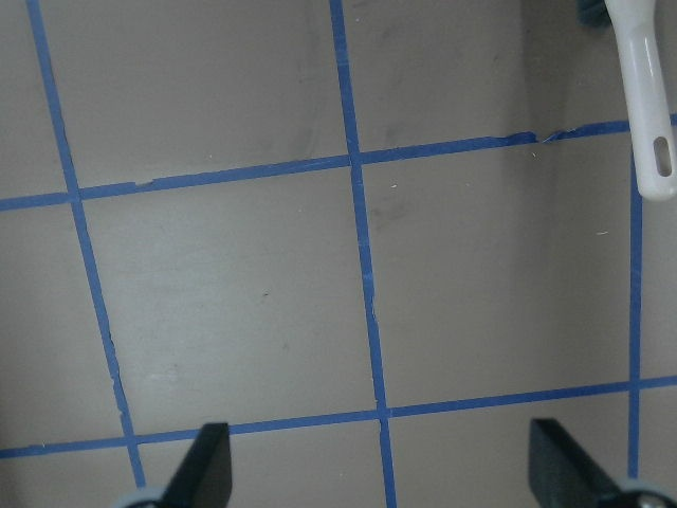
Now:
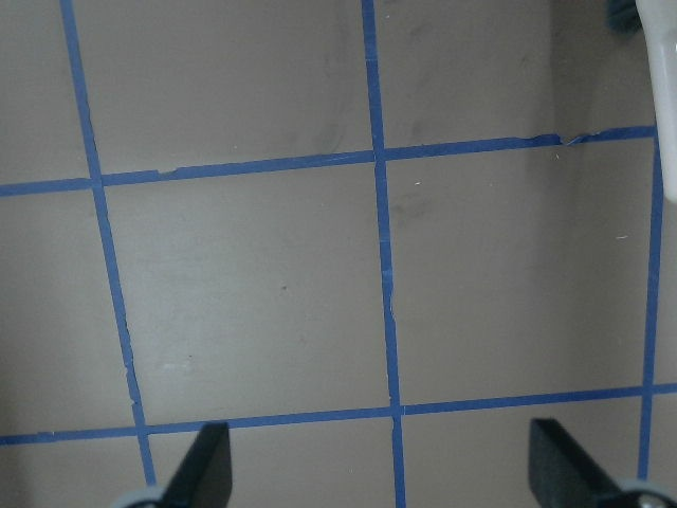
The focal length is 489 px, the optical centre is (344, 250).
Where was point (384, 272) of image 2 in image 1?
[365, 276]
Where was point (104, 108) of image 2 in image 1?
[78, 122]
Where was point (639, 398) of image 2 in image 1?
[626, 393]
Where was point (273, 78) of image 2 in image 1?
[245, 86]
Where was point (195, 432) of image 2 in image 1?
[184, 440]
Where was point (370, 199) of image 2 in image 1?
[348, 203]
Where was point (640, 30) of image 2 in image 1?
[610, 24]
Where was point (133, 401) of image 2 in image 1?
[121, 412]
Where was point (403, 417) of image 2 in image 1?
[390, 419]
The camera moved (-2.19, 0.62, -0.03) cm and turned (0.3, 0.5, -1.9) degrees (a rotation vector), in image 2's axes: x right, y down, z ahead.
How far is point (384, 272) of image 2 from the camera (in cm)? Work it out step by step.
Match in image 1: (365, 276)
Lens distortion: small
With the camera's turn undone = (365, 276) rotated by (-0.3, -0.5, 1.9) degrees = (360, 279)
Disparity in x = 360 − 384 = -24 px
Pixels from centre = 360 − 344 = 16 px
Depth = (focal length × move right − pixels from centre × move ahead) / disparity = (489 × (-2.19) − 16 × (-0.03)) / (-24) = (-1070.91 − (-0.48)) / (-24) = -1070.43 / (-24) = 44.6 cm
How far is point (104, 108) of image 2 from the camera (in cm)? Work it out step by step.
Match in image 1: (78, 122)
Lens distortion: small
With the camera's turn undone = (78, 122) rotated by (-0.3, -0.5, 1.9) degrees = (77, 115)
Disparity in x = 77 − 104 = -27 px
Pixels from centre = 77 − 344 = -267 px
Depth = (focal length × move right − pixels from centre × move ahead) / disparity = (489 × (-2.19) − (-267) × (-0.03)) / (-27) = (-1070.91 − 8.01) / (-27) = -1078.92 / (-27) = 40.0 cm
